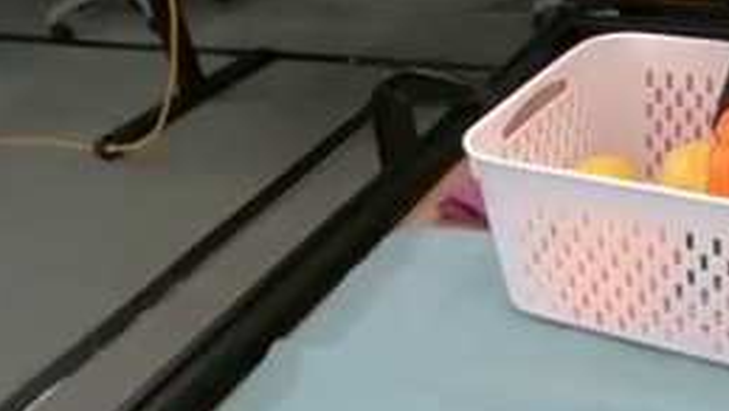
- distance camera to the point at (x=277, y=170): 244.3cm
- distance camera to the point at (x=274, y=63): 315.0cm
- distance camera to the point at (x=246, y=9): 370.3cm
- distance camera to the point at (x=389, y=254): 48.2cm
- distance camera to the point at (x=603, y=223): 34.6cm
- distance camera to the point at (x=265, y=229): 218.2cm
